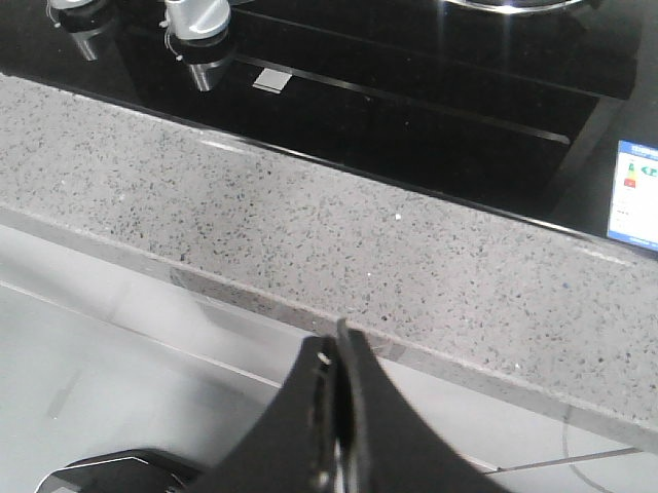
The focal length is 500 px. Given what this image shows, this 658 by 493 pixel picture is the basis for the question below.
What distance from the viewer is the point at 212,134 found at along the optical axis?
1.014 feet

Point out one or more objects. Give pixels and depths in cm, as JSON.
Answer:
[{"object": "sticker", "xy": [636, 196], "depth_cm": 27.8}]

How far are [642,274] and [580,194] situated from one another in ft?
0.17

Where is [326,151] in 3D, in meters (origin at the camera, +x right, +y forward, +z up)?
(0.000, 0.299, 0.049)

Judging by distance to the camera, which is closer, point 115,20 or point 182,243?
point 182,243

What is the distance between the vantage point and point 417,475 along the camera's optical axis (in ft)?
0.21

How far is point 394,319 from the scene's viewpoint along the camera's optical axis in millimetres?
254

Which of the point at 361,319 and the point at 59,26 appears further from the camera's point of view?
the point at 59,26

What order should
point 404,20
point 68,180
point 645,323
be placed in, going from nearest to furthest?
point 645,323, point 68,180, point 404,20

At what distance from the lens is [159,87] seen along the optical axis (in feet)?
1.06

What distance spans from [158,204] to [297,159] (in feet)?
0.27

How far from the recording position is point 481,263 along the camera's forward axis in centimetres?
26.7

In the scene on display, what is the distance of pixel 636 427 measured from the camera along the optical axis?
0.23 m

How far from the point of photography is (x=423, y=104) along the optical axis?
12.33 inches

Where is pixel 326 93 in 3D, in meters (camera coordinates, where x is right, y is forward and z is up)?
(0.000, 0.319, 0.089)

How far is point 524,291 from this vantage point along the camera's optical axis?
0.851ft

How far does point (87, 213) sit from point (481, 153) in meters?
0.23

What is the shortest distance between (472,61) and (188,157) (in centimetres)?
19.0
